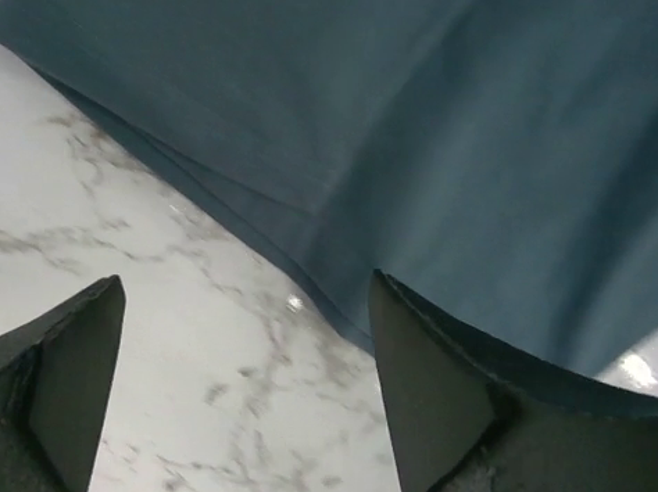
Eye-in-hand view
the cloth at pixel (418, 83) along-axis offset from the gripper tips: 105mm.
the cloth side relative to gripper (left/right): Right.
